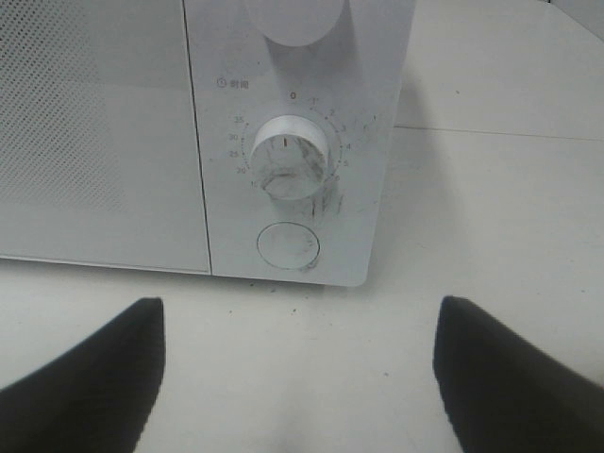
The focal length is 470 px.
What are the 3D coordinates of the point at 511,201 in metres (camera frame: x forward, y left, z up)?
(0.394, -0.173, 0.006)

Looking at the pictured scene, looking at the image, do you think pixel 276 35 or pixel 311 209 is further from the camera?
pixel 311 209

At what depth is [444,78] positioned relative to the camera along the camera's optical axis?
1.978ft

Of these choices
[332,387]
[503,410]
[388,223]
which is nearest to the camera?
[503,410]

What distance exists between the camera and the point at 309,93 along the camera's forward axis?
8.34 inches

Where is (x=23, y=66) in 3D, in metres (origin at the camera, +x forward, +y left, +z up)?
(0.217, 0.127, 0.065)

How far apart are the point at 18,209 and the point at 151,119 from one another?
10.7 cm

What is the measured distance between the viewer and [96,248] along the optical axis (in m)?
0.282

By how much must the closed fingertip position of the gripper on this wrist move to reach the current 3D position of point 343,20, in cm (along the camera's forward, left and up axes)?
(7.1, -1.7, 10.8)

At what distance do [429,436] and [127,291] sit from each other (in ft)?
0.635

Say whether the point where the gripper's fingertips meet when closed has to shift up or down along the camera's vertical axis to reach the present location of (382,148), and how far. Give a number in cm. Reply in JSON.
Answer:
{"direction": "up", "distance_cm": 6.0}

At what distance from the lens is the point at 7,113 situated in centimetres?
23.3

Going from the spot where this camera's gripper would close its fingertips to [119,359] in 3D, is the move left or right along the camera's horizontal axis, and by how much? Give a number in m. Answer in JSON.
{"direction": "left", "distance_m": 0.035}

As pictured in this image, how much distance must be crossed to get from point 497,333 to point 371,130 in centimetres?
13.8

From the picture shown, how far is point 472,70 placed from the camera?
0.632 meters

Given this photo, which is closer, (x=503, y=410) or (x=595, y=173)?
(x=503, y=410)

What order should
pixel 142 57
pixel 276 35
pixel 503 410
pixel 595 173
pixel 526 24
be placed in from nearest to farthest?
pixel 503 410, pixel 276 35, pixel 142 57, pixel 595 173, pixel 526 24

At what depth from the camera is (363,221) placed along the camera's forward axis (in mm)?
253

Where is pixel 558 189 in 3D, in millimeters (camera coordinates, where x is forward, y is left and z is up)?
(413, -222, 17)

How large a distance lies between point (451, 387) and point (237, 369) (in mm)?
167

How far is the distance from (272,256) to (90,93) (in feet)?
0.413

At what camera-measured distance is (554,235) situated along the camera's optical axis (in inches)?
14.22

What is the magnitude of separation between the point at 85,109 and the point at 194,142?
53 mm

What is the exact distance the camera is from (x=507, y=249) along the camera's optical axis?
344 mm

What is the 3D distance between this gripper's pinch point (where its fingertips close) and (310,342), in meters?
0.158

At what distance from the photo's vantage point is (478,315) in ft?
0.347

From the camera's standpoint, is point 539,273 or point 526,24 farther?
point 526,24
